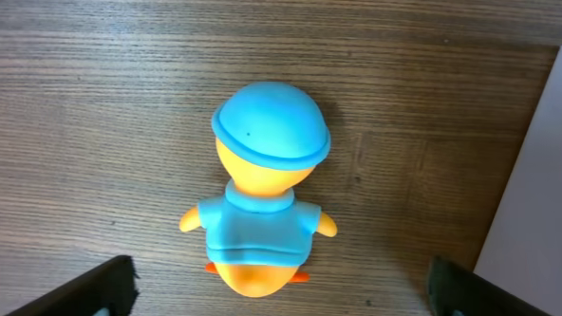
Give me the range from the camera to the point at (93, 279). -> 7.6 cm.
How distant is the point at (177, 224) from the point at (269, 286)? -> 7.4 cm.
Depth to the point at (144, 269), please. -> 19.8 cm.
